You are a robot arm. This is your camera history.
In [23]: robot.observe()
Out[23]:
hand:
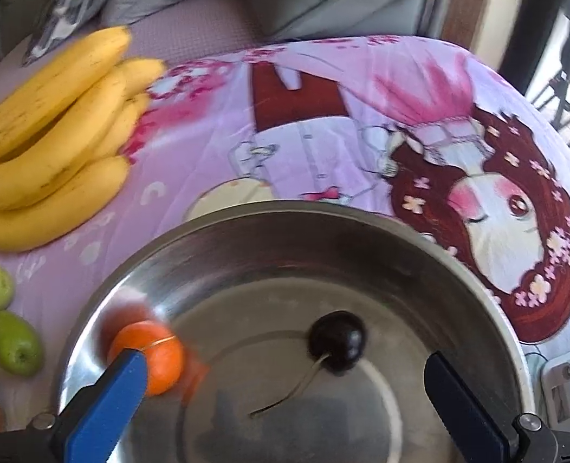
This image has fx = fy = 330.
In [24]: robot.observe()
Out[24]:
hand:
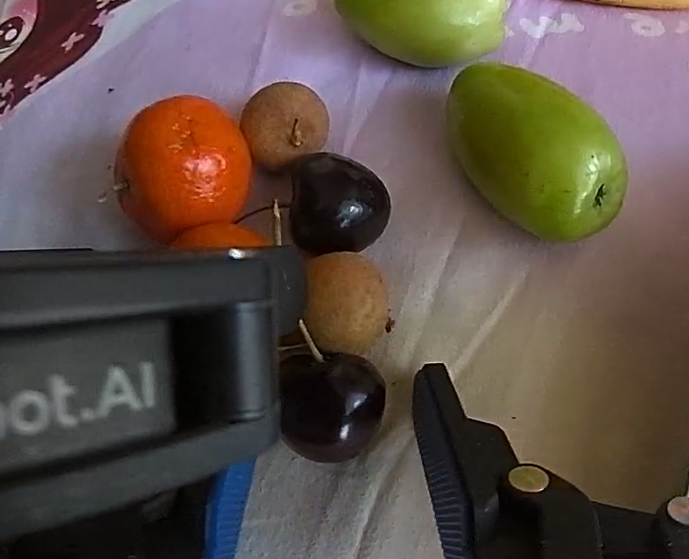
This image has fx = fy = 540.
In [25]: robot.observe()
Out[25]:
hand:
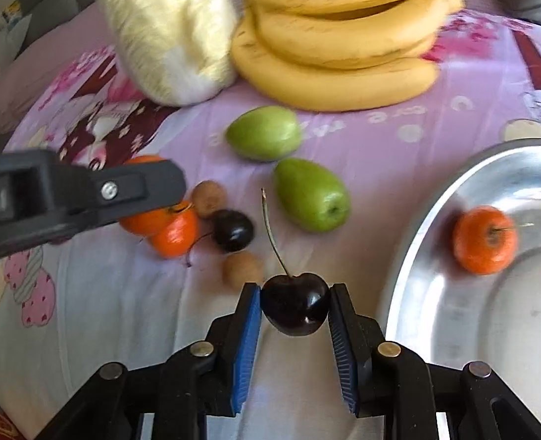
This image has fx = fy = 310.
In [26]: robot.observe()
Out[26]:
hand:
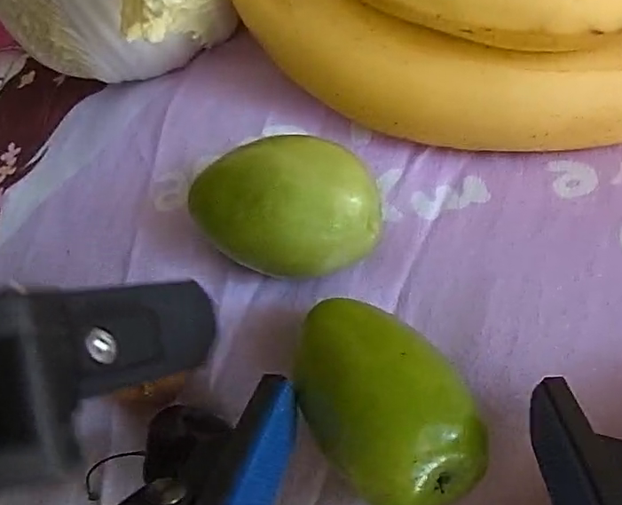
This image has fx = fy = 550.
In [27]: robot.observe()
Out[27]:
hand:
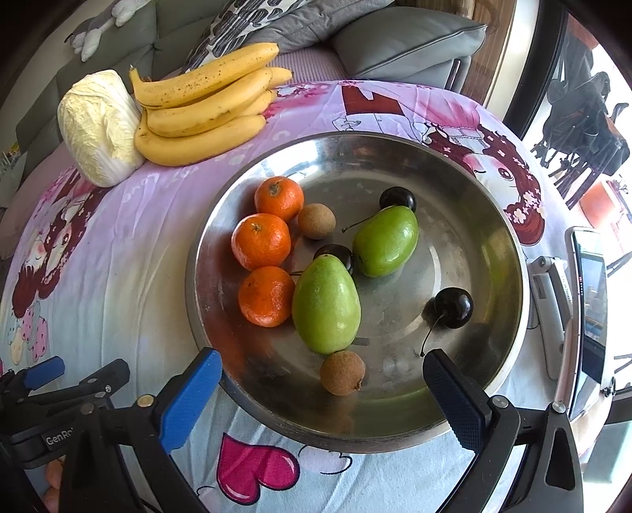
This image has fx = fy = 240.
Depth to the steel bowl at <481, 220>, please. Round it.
16 cm.
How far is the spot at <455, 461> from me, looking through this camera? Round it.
10 cm.
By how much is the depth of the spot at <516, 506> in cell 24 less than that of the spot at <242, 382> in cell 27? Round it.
4 cm.
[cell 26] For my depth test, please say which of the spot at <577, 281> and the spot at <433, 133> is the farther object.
The spot at <433, 133>.
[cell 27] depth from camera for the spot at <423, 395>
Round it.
12 cm.
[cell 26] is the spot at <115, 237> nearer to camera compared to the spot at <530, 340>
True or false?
False.
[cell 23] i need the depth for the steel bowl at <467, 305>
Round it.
14 cm.
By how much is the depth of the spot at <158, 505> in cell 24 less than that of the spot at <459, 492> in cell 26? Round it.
3 cm.
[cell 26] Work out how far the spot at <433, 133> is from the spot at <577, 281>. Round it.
6 cm.
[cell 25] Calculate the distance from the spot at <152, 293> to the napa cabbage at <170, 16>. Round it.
19 cm.
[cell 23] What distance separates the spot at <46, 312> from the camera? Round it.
18 cm.
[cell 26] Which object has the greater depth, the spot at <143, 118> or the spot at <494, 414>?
The spot at <143, 118>.
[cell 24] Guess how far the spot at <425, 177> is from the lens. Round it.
15 cm.
